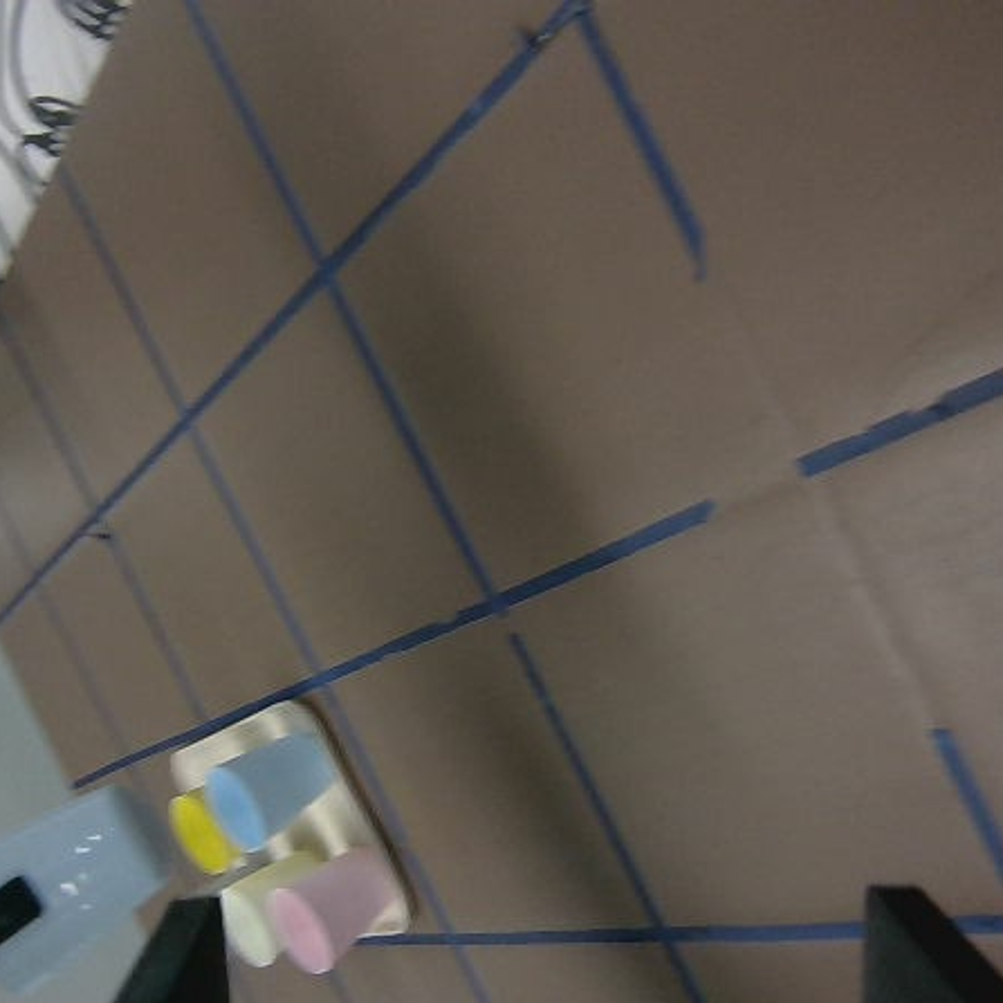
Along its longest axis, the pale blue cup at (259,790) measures 9.2 cm.
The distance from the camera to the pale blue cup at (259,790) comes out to 74.7 cm.
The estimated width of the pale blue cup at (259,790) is 5.7 cm.
